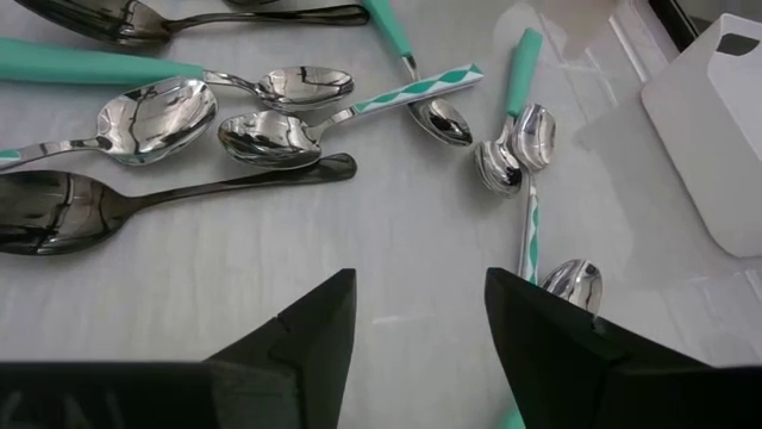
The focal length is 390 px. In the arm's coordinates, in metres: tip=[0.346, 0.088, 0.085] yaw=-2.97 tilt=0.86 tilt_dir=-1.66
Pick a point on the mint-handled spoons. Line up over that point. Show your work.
Mint-handled spoons: pixel (519, 95)
Going straight down, the gripper lands at: (352, 332)
Error right in the picture ≈ 0.120 m
Error up in the picture ≈ 0.177 m
Picture right, in the arm's axes = (cos(yaw), sin(yaw)) = (cos(-2.97), sin(-2.97)) = (-0.985, -0.171)
Picture up, in the arm's axes = (-sin(yaw), cos(yaw)) = (0.171, -0.985)
Move = error right × picture right + error up × picture up = 0.120 × (-0.985, -0.171) + 0.177 × (0.171, -0.985) = (-0.088, -0.195) m
Goal = tip + move = (0.346, 0.088) + (-0.088, -0.195) = (0.258, -0.107) m
Distance to move = √((-0.088)² + (-0.195)²) = 0.214 m
Already lined up (within 0.02 m)? 0.214 ≥ 0.02, so no
